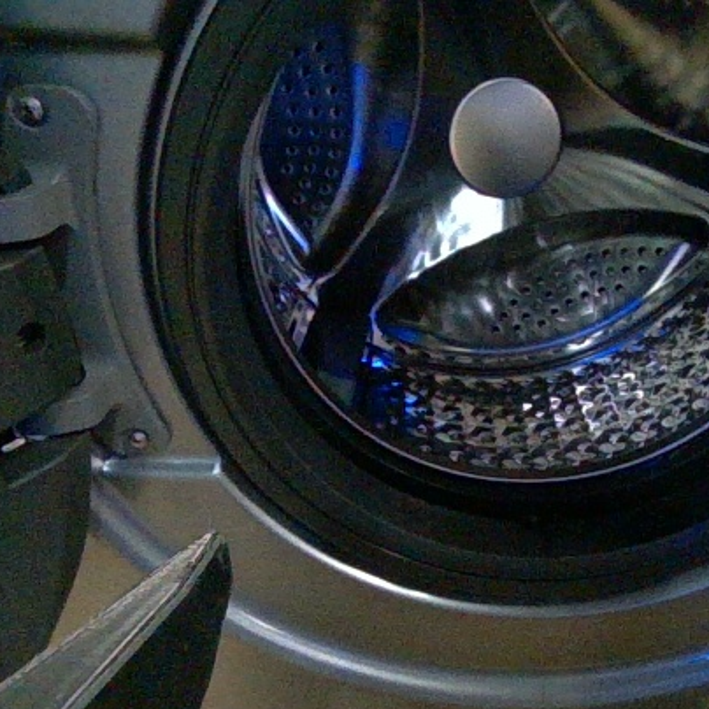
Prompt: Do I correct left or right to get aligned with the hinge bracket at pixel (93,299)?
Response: left

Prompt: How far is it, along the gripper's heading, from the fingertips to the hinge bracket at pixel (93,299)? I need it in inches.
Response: 7.7 in

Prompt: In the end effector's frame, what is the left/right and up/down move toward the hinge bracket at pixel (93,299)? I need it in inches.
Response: 6.0 in to the left; 1.1 in down

